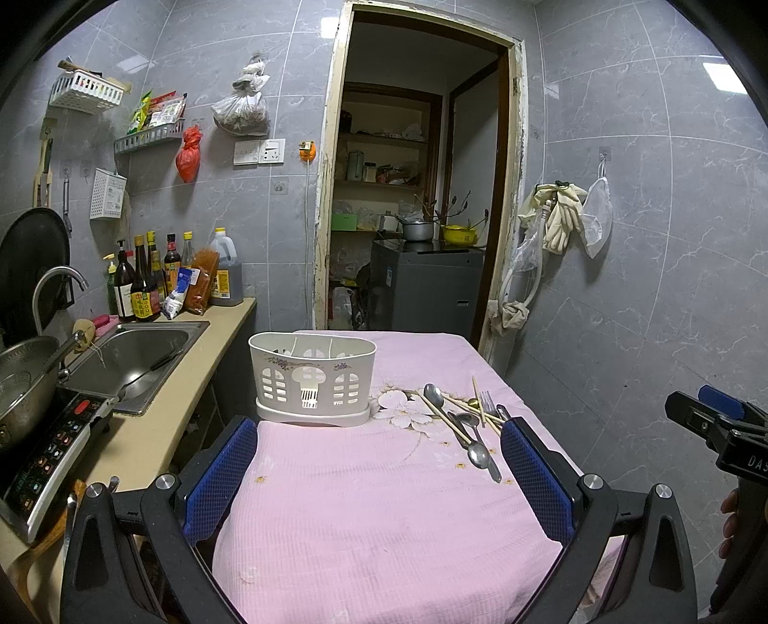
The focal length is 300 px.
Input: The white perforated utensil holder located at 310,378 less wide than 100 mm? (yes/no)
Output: no
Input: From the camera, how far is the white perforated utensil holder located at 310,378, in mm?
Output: Roughly 402 mm.
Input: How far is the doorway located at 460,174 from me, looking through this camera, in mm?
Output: I'd say 1724 mm.
